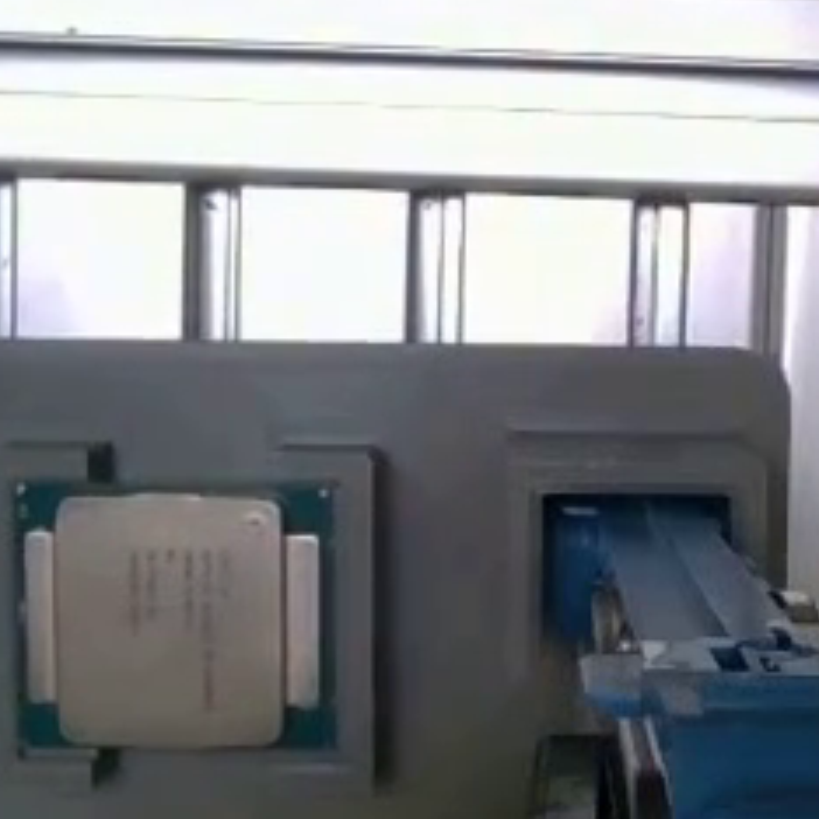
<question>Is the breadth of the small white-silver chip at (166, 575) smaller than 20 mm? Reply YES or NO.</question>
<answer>NO</answer>
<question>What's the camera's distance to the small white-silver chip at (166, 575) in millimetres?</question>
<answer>approximately 228 mm</answer>
